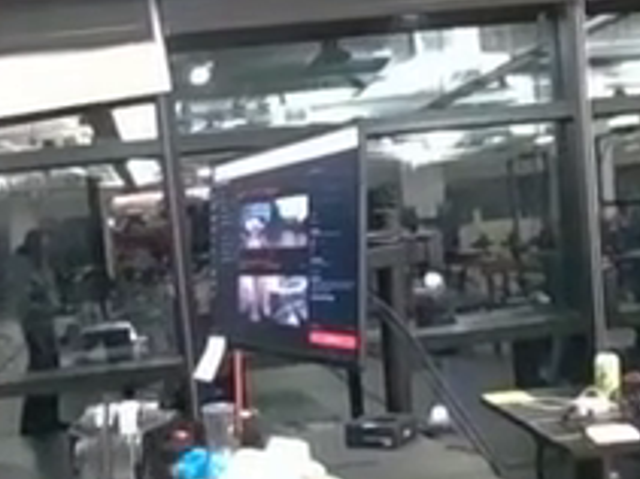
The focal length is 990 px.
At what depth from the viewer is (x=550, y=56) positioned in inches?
150.36

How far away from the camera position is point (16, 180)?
3.504m

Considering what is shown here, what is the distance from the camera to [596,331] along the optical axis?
3.773 m

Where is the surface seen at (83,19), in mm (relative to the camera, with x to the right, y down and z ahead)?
(-848, -779, 3543)

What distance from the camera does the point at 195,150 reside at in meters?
3.608

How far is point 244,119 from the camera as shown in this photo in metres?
3.637

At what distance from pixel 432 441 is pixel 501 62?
7.714ft

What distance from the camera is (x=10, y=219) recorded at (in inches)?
137.74

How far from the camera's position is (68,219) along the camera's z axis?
11.570 feet

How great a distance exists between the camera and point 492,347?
3.694 metres

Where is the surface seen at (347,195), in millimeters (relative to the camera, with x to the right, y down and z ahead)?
(34, -56, 1323)

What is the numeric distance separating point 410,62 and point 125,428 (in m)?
3.134

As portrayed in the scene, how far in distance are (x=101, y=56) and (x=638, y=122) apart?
2025mm

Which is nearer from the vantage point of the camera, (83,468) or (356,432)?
(83,468)

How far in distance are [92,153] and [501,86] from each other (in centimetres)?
153.1

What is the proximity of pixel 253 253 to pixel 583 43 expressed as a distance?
256.6cm

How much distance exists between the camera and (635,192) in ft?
12.743

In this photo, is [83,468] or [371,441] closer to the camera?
[83,468]

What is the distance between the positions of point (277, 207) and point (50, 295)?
7.236 feet

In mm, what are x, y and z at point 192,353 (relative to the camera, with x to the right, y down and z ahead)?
(-459, 410, 3486)
